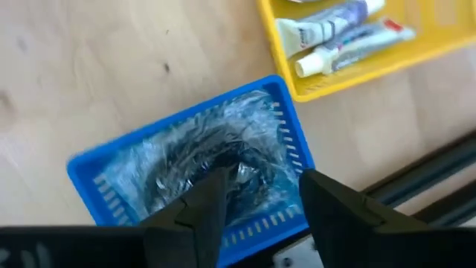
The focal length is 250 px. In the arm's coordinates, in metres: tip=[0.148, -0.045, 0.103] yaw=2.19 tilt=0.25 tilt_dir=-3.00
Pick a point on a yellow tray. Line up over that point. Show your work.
Yellow tray: pixel (442, 19)
Going straight down, the gripper lands at: (242, 149)
Error right in the picture ~ 0.174 m
Error up in the picture ~ 0.105 m
Picture right, in the arm's axes = (cos(yaw), sin(yaw)) = (cos(2.19), sin(2.19)) = (-0.580, 0.814)
Picture up, in the arm's axes = (-sin(yaw), cos(yaw)) = (-0.814, -0.580)
Move = error right * picture right + error up * picture up = 0.174 * (-0.580, 0.814) + 0.105 * (-0.814, -0.580) = (-0.186, 0.081) m
Goal = tip + move = (0.148, -0.045) + (-0.186, 0.081) = (-0.038, 0.036) m
Distance to move = sqrt((-0.186)**2 + 0.081**2) = 0.203 m
Lined up already (within 0.02 m)? 0.203 >= 0.02, so no
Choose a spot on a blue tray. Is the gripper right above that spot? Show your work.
Blue tray: pixel (251, 235)
Going straight down, the gripper lands at: (242, 149)
Error right in the picture ~ 0.007 m
Error up in the picture ~ -0.065 m
Picture right, in the arm's axes = (cos(yaw), sin(yaw)) = (cos(2.19), sin(2.19)) = (-0.580, 0.814)
Picture up, in the arm's axes = (-sin(yaw), cos(yaw)) = (-0.814, -0.580)
Move = error right * picture right + error up * picture up = 0.007 * (-0.580, 0.814) + (-0.065) * (-0.814, -0.580) = (0.049, 0.043) m
Goal = tip + move = (0.148, -0.045) + (0.049, 0.043) = (0.197, -0.002) m
Distance to move = sqrt(0.049**2 + 0.043**2) = 0.065 m
Lined up (within 0.02 m)? 0.065 >= 0.02, so no
